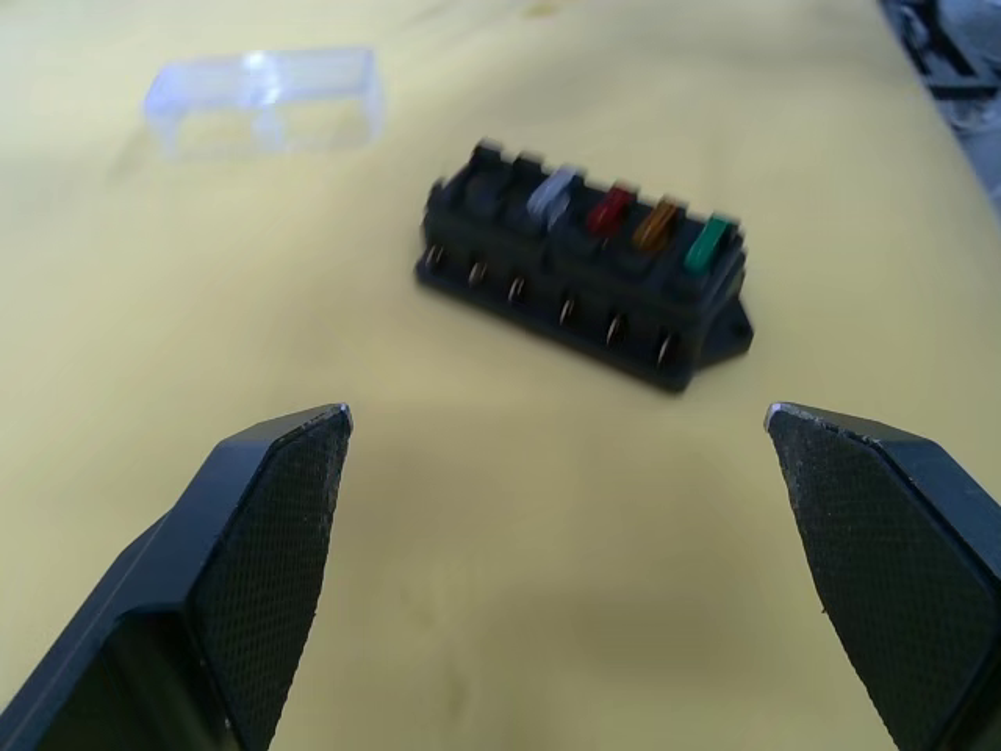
Does the black fuse box at (579,274) stretch wider than 20 millimetres? Reply YES or NO. -> YES
What's the as-the-crow-flies distance from the red fuse at (606,218) to the green fuse at (699,257)? Use mm. -> 30 millimetres
